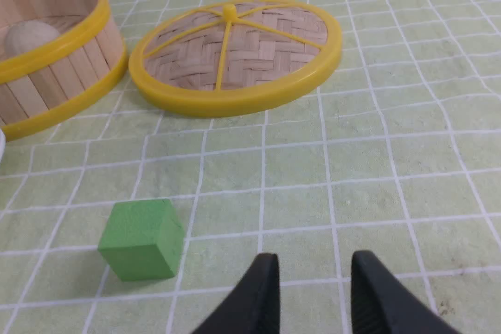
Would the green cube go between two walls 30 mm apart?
No.
